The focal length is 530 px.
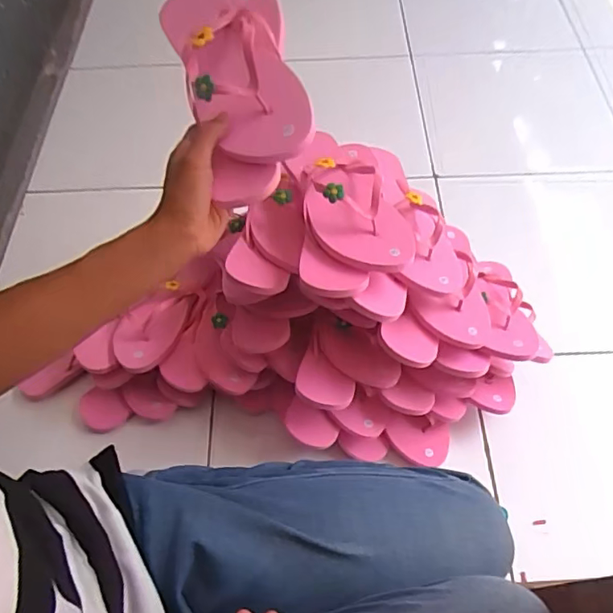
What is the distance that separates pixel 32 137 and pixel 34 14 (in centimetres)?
29.7

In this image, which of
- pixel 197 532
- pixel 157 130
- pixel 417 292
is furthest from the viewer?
pixel 157 130

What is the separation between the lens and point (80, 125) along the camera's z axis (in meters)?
1.326

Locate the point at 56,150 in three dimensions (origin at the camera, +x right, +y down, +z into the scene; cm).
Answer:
(-61.9, -38.4, 136.8)

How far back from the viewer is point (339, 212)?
1.874 feet

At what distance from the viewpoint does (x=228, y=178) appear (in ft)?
1.600

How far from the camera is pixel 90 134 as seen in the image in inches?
53.02

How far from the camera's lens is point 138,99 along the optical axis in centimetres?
125.0

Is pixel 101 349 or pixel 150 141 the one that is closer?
pixel 101 349

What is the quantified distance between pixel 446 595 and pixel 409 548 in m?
0.097

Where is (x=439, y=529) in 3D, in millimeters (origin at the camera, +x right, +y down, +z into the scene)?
(123, 207, 474)

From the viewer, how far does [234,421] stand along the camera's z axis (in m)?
0.810

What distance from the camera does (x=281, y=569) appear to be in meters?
0.443

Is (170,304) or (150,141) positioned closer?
(170,304)

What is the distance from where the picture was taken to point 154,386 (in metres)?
0.740

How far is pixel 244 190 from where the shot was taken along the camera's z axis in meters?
0.479

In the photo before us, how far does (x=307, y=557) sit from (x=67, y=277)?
313mm

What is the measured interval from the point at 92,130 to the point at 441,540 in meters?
1.256

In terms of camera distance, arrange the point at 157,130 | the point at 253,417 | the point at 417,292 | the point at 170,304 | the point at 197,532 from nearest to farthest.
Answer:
1. the point at 197,532
2. the point at 417,292
3. the point at 170,304
4. the point at 253,417
5. the point at 157,130

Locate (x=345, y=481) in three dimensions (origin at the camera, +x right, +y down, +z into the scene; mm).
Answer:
(38, 169, 501)

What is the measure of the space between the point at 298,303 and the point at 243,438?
276 millimetres

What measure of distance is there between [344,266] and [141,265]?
0.207m

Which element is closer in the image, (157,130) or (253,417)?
(253,417)
